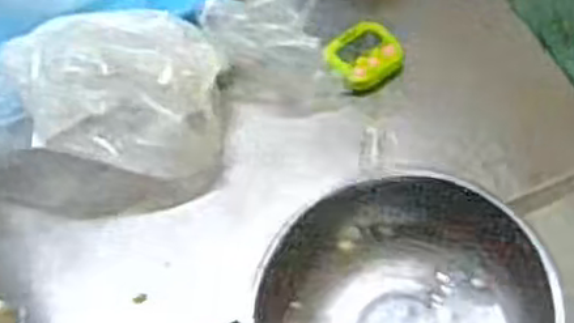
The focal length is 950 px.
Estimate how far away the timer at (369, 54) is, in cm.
91.1
